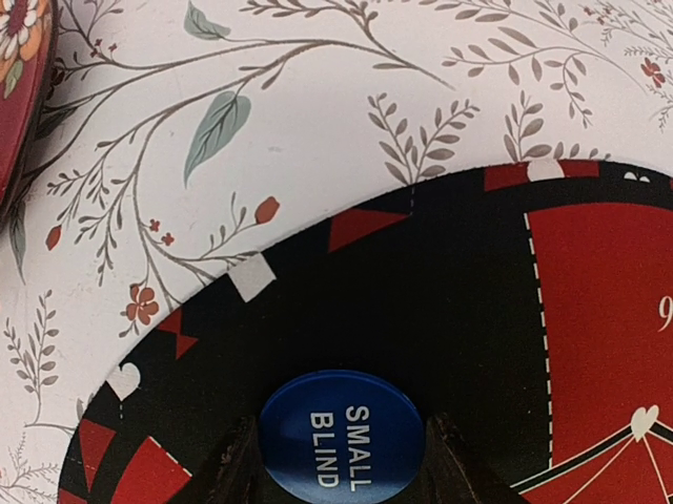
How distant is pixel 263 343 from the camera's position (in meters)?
0.098

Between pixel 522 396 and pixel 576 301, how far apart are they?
0.113 feet

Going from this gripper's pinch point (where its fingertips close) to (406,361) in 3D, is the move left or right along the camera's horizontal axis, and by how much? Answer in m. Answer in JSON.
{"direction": "right", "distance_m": 0.018}

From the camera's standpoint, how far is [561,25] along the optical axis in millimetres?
102

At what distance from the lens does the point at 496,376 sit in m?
0.095

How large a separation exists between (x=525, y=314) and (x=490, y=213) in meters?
0.032

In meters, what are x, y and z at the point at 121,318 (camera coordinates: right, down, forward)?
(-0.070, 0.022, 0.100)

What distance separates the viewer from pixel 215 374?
0.321 feet

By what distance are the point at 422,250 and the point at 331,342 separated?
0.118 feet

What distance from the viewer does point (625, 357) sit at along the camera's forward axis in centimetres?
9.4

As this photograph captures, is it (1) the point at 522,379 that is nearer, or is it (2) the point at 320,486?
(2) the point at 320,486

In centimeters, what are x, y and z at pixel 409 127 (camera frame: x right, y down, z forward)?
(2.1, -3.6, 10.1)

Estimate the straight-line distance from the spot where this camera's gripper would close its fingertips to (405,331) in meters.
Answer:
0.035

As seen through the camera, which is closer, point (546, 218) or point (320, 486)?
point (320, 486)

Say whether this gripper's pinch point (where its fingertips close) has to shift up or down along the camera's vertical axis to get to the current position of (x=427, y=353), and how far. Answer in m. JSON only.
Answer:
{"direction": "up", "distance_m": 0.023}

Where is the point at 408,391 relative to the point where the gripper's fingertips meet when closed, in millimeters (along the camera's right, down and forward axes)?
(19, -12, 3)

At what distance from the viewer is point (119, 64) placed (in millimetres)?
105

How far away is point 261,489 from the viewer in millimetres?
91

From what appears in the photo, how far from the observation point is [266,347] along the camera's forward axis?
98mm

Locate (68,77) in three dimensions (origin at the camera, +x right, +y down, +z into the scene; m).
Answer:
(-0.110, -0.071, 0.106)

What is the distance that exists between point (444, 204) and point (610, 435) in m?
0.107

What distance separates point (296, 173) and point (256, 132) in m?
0.018

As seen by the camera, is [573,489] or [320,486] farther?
[573,489]

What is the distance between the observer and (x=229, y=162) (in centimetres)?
10.2

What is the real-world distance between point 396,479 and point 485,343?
0.157 ft
